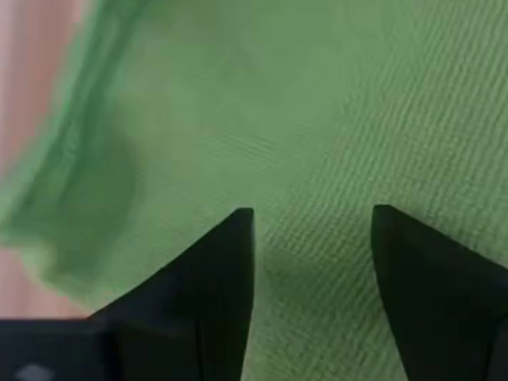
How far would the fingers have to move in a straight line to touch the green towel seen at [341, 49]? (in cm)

approximately 5.1 centimetres

